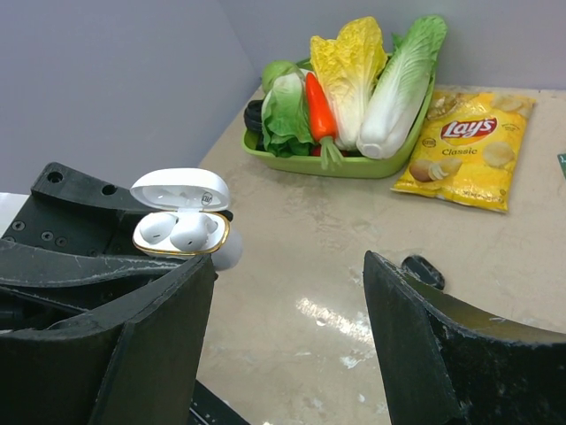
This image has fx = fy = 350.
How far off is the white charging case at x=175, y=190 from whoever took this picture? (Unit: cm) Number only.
16.5

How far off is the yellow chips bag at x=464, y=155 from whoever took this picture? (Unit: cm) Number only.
55.0

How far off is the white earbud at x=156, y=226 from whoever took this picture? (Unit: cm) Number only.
16.4

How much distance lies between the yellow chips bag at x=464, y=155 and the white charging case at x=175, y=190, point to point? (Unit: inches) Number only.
20.3

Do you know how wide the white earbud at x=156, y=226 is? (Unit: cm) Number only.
1.5

